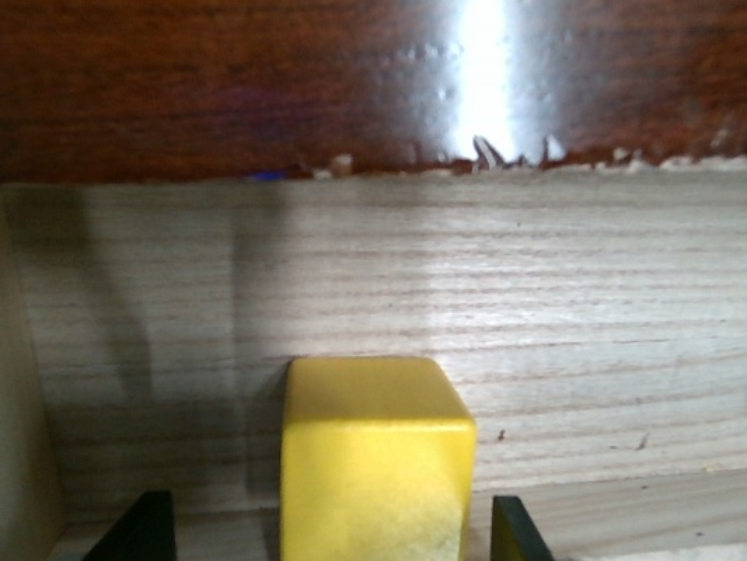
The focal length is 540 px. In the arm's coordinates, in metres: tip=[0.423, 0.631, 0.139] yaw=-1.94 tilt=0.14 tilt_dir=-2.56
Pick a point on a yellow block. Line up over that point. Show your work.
Yellow block: pixel (373, 471)
Where the gripper would land: (337, 508)
Gap right in the image ≈ 0.008 m
Gap up in the image ≈ 0.026 m
Image right, in the arm's axes = (cos(yaw), sin(yaw)) = (cos(-1.94), sin(-1.94)) = (-0.361, -0.933)
Image up, in the arm's axes = (-sin(yaw), cos(yaw)) = (0.933, -0.361)
Move = gap right · image right + gap up · image up = 0.008 · (-0.361, -0.933) + 0.026 · (0.933, -0.361) = (0.021, -0.017) m
New position = tip + move = (0.423, 0.631) + (0.021, -0.017) = (0.444, 0.614) m
Distance to move = √(0.021² + (-0.017)²) = 0.027 m
Lined up before moving (within 0.02 m)? 0.027 ≥ 0.02, so no
